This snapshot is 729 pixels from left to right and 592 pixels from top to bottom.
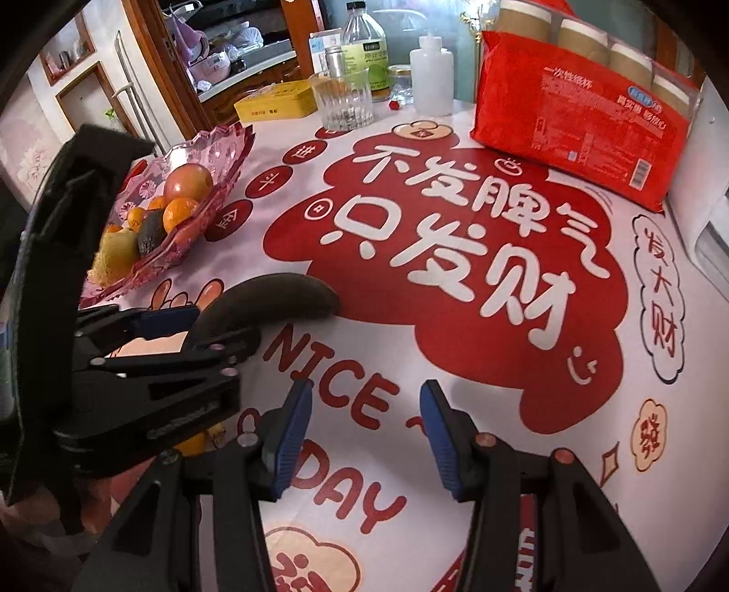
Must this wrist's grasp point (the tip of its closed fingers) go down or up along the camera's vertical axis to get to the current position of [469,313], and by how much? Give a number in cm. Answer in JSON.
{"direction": "up", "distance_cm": 3.7}

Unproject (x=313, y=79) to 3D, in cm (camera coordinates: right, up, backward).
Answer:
(-6.8, 30.9, -26.6)

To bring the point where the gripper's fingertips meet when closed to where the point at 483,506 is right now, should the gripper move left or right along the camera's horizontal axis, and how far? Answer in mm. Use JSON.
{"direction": "right", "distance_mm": 28}

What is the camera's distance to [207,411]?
0.088 meters

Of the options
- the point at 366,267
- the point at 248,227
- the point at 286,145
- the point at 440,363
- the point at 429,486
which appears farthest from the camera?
the point at 286,145

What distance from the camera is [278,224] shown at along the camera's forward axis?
24.3 cm

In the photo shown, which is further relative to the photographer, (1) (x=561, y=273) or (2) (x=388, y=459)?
(1) (x=561, y=273)

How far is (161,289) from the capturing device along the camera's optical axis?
0.758 ft

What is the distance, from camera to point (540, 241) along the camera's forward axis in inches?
7.73

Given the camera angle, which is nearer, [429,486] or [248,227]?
[429,486]

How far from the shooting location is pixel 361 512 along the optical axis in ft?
0.421

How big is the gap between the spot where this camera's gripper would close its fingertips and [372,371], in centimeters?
3.8

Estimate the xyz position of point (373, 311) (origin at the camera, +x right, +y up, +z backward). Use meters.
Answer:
(0.005, 0.001, -0.186)

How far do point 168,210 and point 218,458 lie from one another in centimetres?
21.9

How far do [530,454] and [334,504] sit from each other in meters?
0.113

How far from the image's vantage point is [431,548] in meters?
0.112

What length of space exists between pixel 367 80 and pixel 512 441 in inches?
16.92

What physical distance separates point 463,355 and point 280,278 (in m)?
0.127

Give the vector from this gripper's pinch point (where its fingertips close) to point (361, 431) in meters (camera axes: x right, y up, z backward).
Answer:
(-0.003, -0.032, -0.022)

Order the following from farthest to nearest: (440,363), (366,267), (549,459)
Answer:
(366,267)
(440,363)
(549,459)

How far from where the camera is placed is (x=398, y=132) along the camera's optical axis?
302 mm

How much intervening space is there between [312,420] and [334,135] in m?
0.345

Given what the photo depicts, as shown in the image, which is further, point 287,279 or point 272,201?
point 272,201

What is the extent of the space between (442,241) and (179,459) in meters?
0.212

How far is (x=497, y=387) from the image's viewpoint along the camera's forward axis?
0.495 feet

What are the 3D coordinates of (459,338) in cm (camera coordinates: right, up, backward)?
(6.0, -1.6, -16.9)

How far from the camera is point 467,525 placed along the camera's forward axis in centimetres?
11.5
